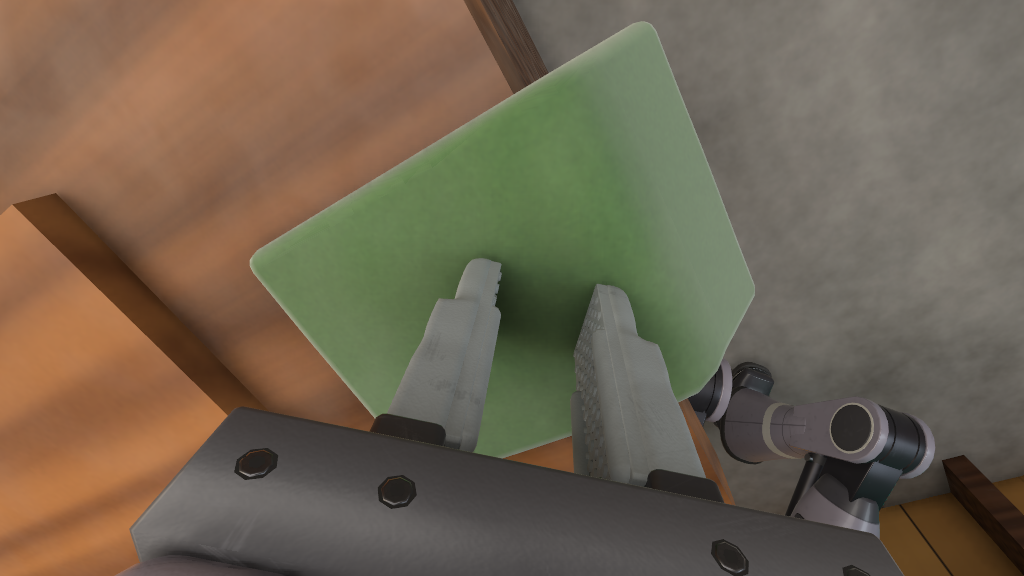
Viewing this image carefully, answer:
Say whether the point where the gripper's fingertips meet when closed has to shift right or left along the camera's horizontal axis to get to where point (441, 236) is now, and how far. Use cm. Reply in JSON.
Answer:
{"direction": "left", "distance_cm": 3.2}

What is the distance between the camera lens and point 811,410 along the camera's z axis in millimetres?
868

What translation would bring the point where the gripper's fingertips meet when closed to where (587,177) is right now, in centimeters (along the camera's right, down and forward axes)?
(1.3, -3.9, -1.9)

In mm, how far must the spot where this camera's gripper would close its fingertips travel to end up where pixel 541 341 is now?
13

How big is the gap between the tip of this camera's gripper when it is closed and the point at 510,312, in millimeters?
10

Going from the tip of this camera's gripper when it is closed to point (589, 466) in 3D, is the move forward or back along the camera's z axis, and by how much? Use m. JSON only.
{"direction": "back", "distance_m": 0.046}

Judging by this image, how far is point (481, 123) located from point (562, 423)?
0.111 metres

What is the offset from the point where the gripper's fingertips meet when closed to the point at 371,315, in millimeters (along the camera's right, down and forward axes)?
(-59, 3, 10)

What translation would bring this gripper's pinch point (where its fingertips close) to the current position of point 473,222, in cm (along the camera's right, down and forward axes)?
(-2.1, -2.7, -1.0)

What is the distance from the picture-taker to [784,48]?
84.9 centimetres

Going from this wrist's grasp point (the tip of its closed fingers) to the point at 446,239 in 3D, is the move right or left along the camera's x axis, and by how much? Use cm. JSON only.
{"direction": "left", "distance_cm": 3.0}

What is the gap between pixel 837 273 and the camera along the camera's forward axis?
40.30 inches

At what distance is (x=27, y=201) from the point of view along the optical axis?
0.527 feet

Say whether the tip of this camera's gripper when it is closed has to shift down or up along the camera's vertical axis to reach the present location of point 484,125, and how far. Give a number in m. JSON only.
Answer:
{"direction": "up", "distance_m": 0.053}

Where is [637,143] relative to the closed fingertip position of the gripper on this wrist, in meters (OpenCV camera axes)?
(0.030, -0.052, -0.009)

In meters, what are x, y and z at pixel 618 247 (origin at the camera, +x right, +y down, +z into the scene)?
(0.033, -0.012, 0.142)

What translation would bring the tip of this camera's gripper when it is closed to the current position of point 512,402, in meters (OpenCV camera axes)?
(-0.009, 0.036, 0.020)

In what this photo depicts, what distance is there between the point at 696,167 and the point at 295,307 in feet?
0.502

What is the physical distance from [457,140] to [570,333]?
0.237ft

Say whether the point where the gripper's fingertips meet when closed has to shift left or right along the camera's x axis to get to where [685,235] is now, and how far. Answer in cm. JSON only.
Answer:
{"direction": "right", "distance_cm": 5.1}
